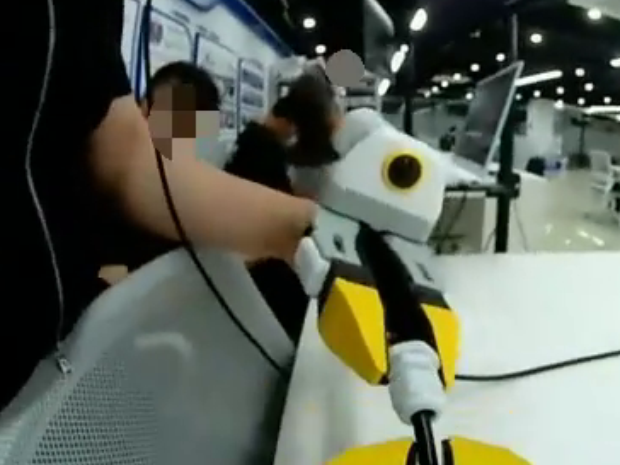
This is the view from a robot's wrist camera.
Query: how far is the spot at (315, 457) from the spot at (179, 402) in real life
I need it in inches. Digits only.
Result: 4.5
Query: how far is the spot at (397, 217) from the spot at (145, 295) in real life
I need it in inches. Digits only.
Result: 8.1
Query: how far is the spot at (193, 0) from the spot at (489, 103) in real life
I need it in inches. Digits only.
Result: 97.6
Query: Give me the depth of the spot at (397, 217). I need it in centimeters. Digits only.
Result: 23.8
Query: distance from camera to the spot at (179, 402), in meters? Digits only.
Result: 0.241
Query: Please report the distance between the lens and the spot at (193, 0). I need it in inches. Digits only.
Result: 86.8
